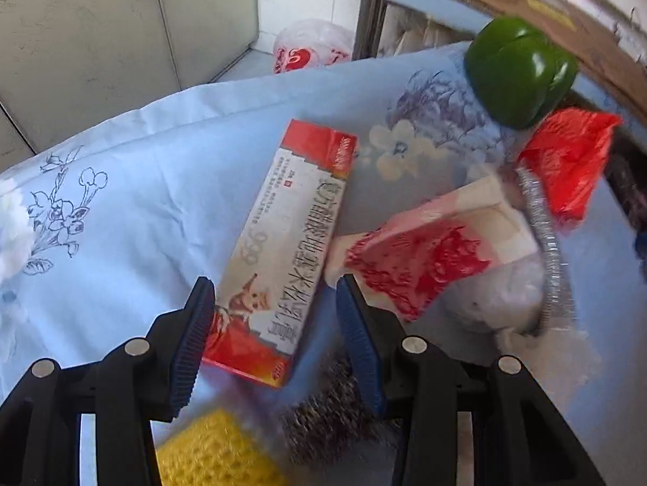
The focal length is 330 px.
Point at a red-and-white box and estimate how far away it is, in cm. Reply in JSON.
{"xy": [272, 276], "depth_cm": 13.6}
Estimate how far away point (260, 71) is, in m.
0.982
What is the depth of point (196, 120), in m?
0.201
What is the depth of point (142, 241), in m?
0.168
